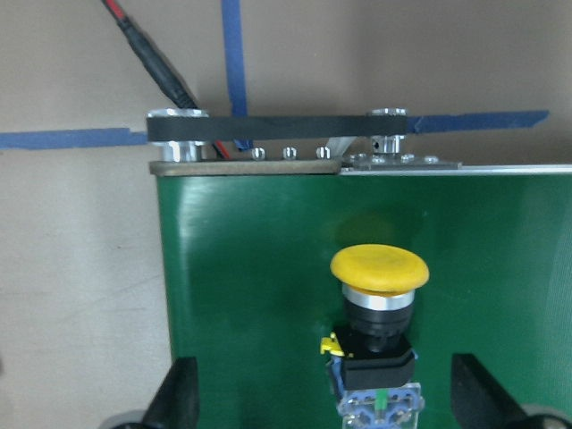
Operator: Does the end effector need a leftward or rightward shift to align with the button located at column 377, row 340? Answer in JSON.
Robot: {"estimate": "right"}
